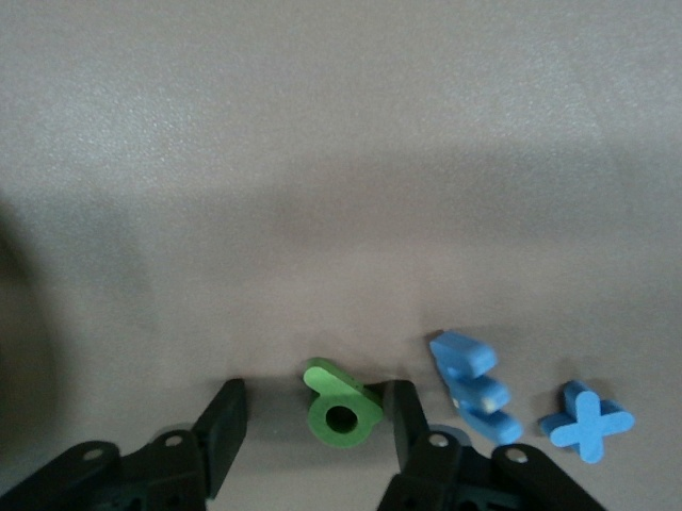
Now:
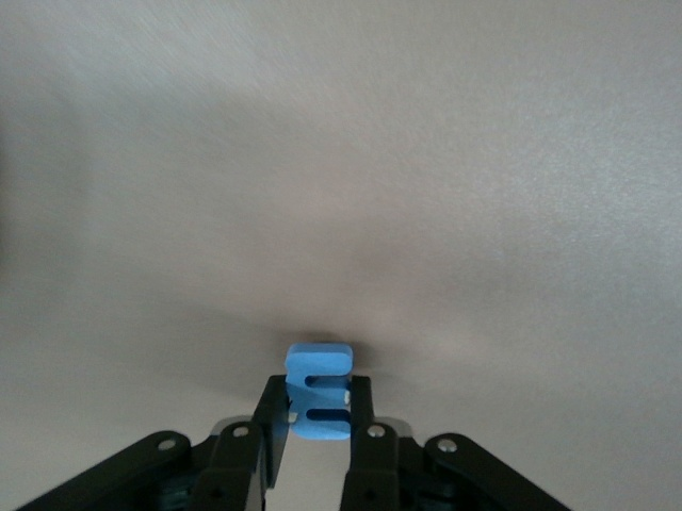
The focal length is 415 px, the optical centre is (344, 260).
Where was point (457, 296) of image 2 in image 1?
[564, 195]
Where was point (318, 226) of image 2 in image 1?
[384, 182]
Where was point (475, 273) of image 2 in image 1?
[575, 160]
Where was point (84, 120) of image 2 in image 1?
[95, 176]
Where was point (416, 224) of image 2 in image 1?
[489, 134]
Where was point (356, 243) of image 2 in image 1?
[432, 183]
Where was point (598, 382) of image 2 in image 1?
out of view
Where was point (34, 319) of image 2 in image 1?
[124, 411]
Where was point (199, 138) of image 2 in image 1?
[222, 142]
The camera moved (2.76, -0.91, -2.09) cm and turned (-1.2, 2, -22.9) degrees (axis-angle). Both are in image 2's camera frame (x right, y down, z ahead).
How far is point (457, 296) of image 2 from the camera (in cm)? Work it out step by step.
Match in image 1: (564, 195)
Lens distortion: small
With the camera's turn undone = (564, 195) rotated by (1.2, -2, 22.9) degrees = (556, 274)
Parallax in x = 556 - 457 = 99 px
Pixels from centre = 556 - 344 = 212 px
Depth = (focal length * move right - pixels from centre * move ahead) / parallax = (415 * 2.76 - 212 * (-2.09)) / 99 = (1145.4 - (-443.08)) / 99 = 1588.48 / 99 = 16.0 cm
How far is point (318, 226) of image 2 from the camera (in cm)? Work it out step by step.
Match in image 1: (384, 182)
Lens distortion: small
With the camera's turn undone = (384, 182) rotated by (1.2, -2, 22.9) degrees = (399, 192)
Parallax in x = 399 - 318 = 81 px
Pixels from centre = 399 - 344 = 55 px
Depth = (focal length * move right - pixels from centre * move ahead) / parallax = (415 * 2.76 - 55 * (-2.09)) / 81 = (1145.4 - (-114.95)) / 81 = 1260.35 / 81 = 15.6 cm
